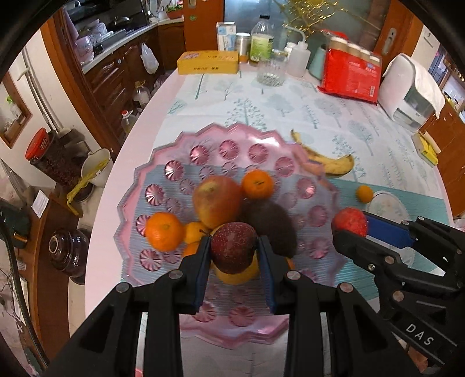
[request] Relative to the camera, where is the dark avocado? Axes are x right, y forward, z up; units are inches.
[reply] (1.7, 7.7, -1.5)
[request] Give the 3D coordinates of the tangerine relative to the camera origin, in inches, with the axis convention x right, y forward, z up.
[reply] (1.3, 8.8, 0.6)
